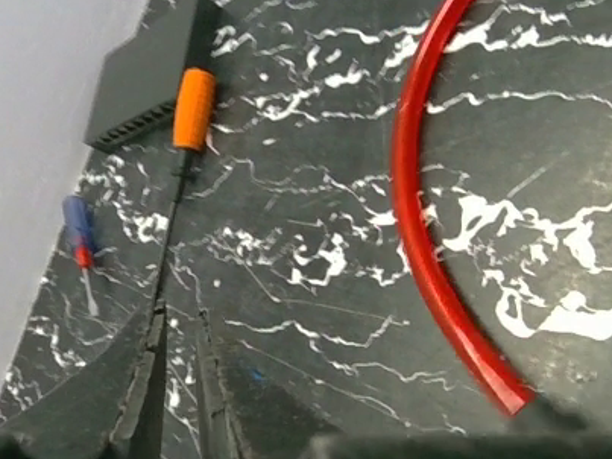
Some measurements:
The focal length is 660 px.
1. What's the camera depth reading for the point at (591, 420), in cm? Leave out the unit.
25.9
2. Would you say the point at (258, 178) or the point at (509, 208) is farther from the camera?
point at (258, 178)
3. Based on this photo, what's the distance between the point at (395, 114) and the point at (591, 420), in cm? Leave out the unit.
18.6
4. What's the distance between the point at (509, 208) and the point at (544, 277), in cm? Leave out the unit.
3.7
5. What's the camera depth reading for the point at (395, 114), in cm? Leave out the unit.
37.8
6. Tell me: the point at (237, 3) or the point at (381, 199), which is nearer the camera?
point at (381, 199)
